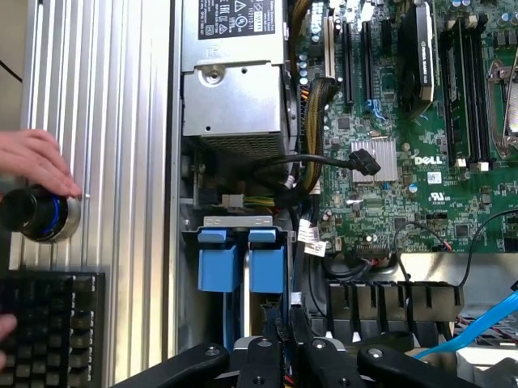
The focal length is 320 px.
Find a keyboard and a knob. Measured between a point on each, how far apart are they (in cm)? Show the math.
Keyboard: pixel (53, 349), depth ~ 34.0 cm
Knob: pixel (47, 217), depth ~ 35.3 cm
Offset across the image ~ 14.3 cm
Depth offset = 35.3 - 34.0 = 1.3 cm
Total distance = sqrt(offset across the image**2 + depth offset**2) = sqrt(14.3**2 + 1.3**2) = 14.4 cm
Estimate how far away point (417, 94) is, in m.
0.273
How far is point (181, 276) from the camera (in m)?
0.211
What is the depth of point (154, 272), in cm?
37.2
